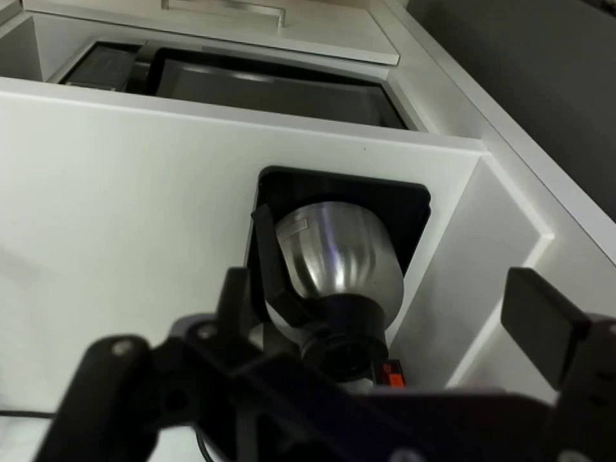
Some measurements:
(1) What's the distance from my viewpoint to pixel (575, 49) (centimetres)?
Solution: Around 65.9 centimetres
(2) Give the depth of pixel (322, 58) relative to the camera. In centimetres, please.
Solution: Around 91.9 centimetres
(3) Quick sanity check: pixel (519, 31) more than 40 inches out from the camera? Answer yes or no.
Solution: No
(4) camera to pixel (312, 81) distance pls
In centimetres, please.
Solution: Around 83.0 centimetres
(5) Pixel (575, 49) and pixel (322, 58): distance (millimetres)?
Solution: Around 433 millimetres
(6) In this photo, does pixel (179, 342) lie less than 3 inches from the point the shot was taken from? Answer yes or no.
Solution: No
